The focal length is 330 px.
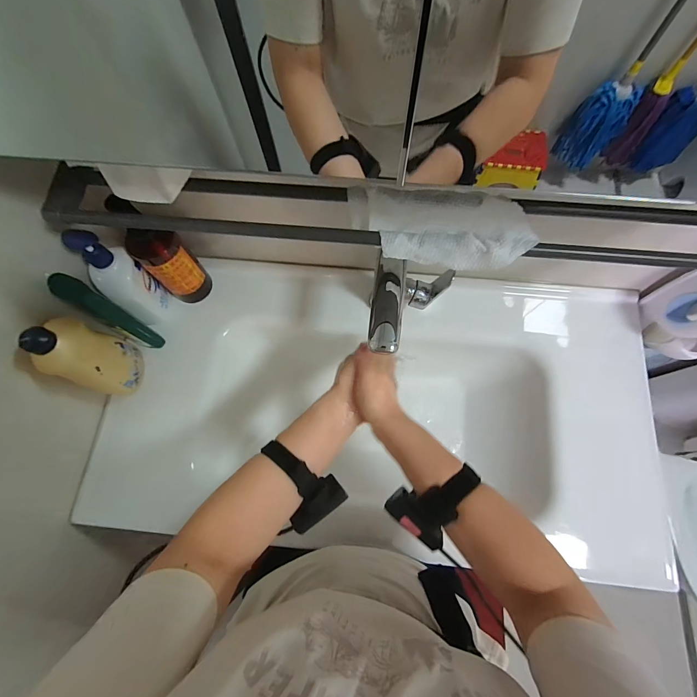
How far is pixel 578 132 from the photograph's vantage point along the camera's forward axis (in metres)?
1.57

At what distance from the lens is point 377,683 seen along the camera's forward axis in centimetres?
20.8

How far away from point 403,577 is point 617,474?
1.414 ft

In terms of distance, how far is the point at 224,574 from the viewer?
28.2 centimetres

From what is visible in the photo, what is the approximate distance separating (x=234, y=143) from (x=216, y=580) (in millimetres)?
1089

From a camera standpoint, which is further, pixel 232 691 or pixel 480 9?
pixel 480 9

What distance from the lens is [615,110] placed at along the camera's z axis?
4.772ft

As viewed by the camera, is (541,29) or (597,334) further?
(597,334)

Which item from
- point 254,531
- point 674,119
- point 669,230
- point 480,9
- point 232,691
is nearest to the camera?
point 232,691

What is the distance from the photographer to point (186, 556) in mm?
272

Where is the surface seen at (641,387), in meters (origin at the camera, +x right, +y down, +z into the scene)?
(0.503, 0.068, 0.564)

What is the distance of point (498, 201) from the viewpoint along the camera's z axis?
1.198ft

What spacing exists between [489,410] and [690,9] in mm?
1671

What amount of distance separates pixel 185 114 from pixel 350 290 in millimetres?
608

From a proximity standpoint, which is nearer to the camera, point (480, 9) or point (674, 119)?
point (480, 9)

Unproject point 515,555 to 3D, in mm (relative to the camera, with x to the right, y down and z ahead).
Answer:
(148, 185, 286)

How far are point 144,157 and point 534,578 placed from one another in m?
0.98

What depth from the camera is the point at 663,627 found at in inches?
43.72

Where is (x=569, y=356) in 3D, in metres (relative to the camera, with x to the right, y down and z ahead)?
(0.441, 0.019, 0.659)

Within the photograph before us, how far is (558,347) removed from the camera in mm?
678

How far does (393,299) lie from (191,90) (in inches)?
31.11

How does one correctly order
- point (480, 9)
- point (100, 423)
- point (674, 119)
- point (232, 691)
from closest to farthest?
point (232, 691) < point (480, 9) < point (100, 423) < point (674, 119)

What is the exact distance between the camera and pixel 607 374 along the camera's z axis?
60.3cm
